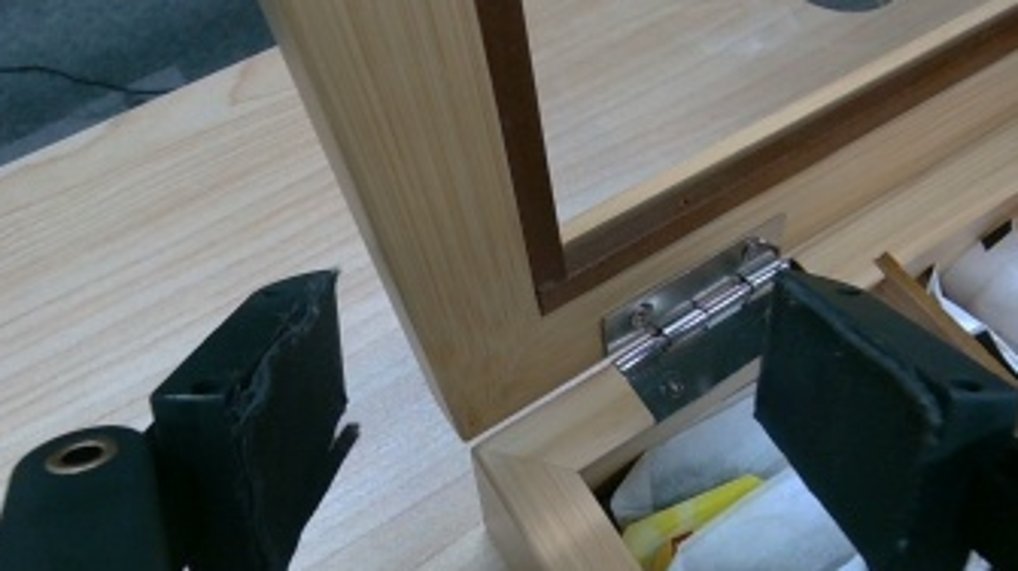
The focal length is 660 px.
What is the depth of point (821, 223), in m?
0.12
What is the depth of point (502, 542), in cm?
14.0
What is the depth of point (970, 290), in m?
0.15
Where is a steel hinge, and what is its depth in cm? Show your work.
Pixel: (685, 335)
Endpoints: (684, 275), (740, 365)
Size in the image = sqrt((740 - 684)^2 + (365 - 275)^2) = 106 px
Actual size ≈ 1.8 cm
Distance from the camera = focal length * actual size / size in the image = 660 * 1.8 / 106 = 11.2 cm
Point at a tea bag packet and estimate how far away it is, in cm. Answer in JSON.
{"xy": [773, 545], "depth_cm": 12.3}
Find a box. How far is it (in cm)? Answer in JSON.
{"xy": [952, 123], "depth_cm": 12.2}
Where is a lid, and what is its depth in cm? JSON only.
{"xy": [752, 98], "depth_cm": 23.3}
